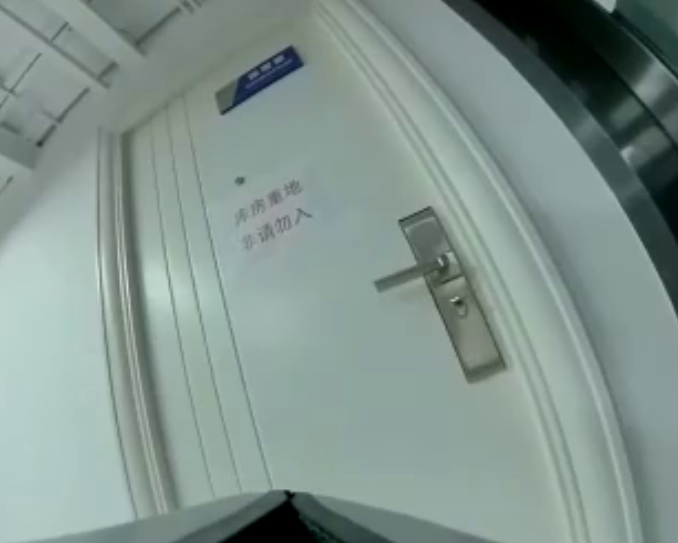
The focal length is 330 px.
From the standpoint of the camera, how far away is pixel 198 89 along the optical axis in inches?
42.20

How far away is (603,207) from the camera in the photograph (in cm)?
54.9

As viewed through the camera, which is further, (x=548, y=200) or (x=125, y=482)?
(x=125, y=482)

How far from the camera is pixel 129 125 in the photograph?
3.690 ft

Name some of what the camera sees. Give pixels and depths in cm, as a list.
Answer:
- lock plate (453, 293): 61.0 cm

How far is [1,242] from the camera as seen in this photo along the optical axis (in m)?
1.379

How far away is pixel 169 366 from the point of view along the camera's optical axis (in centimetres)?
78.0

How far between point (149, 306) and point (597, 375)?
104.5 cm

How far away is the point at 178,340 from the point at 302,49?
92.8cm

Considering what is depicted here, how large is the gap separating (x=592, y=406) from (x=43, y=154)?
2.426 meters

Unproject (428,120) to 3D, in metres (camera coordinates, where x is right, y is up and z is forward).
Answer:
(0.192, 0.323, 0.695)

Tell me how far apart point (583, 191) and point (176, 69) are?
1.353 meters

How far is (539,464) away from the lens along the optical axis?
47.8 cm

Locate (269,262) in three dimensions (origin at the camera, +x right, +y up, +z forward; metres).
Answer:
(-0.162, 0.023, 0.770)

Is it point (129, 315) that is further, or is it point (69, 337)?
point (69, 337)

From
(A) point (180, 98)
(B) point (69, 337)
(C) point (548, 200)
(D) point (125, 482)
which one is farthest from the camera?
(A) point (180, 98)

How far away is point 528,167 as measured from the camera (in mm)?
613

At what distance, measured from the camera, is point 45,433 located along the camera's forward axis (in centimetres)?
84.6
